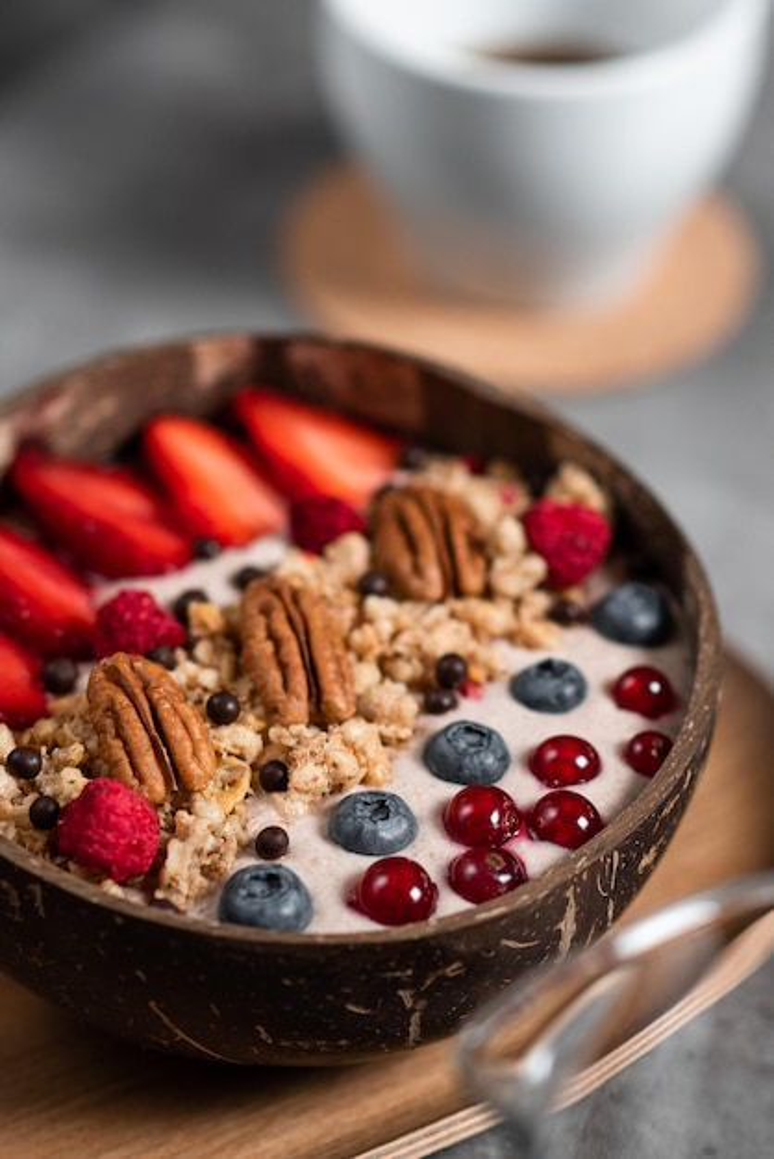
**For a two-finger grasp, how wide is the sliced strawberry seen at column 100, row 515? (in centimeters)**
1.8 centimeters

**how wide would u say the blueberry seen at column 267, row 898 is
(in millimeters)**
13 millimeters

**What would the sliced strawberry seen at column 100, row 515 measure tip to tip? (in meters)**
0.034 meters

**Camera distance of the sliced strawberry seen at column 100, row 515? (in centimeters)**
47.7 centimeters

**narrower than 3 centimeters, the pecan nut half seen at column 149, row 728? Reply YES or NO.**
YES

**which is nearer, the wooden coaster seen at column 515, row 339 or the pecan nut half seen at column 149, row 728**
the pecan nut half

